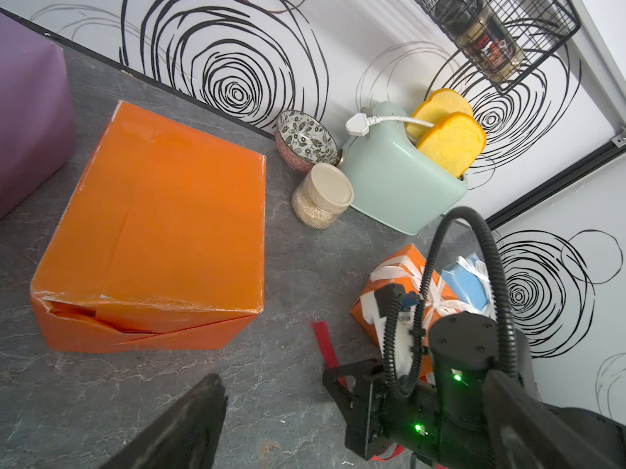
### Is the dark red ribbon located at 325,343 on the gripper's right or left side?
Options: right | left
left

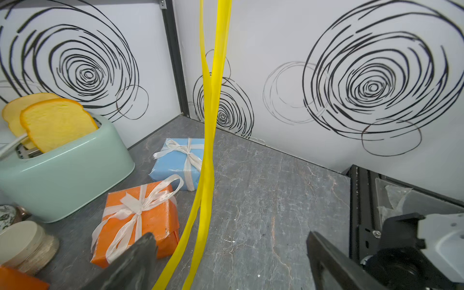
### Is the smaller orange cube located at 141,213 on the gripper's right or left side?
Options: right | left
left

